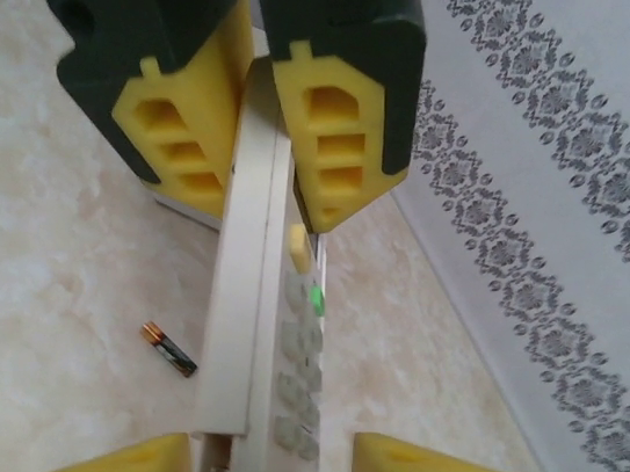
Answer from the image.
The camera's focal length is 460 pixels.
In 'the battery at (167, 349) is ___ the camera than the white remote control at (259, 314)', which phrase, closer to or farther from, would make the sentence right?
Farther from.
Would the white remote control at (259, 314) need a longer hook than the battery at (167, 349) to pull it in to the camera?
No.
If the gripper pulled the battery at (167, 349) sideways toward itself, which way would the battery at (167, 349) slide, left or right, from the camera's view?
Right.
